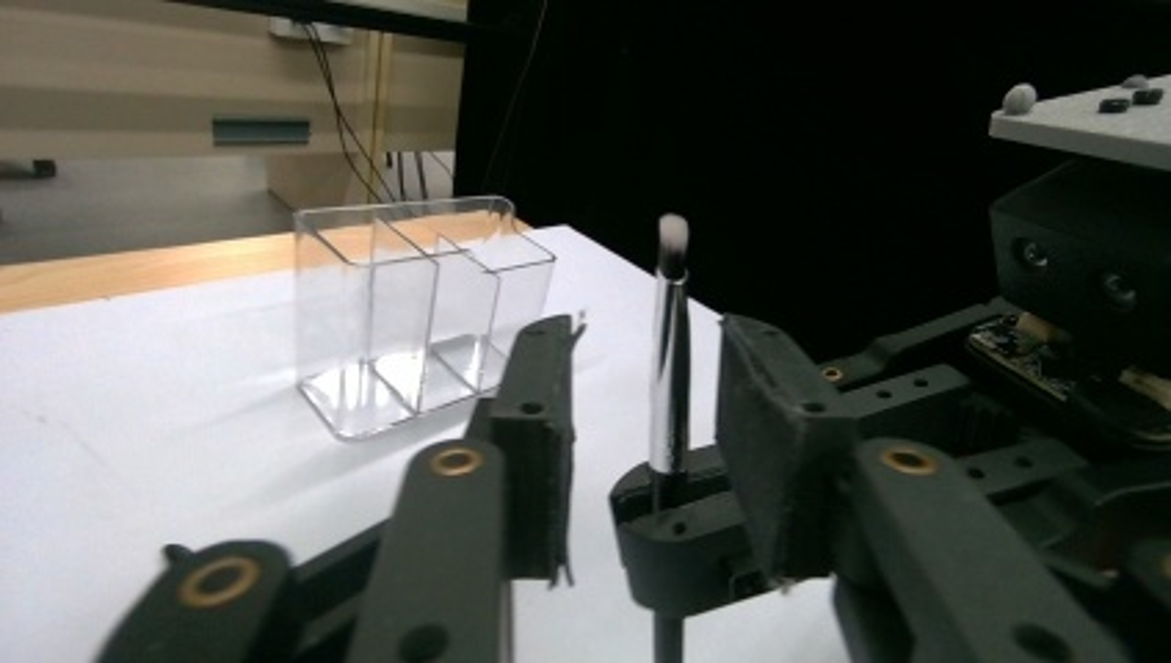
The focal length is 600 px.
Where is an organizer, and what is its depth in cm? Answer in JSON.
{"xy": [423, 274], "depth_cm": 27.8}
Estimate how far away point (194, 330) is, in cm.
34.5
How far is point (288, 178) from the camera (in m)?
1.849
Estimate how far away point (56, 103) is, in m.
1.088
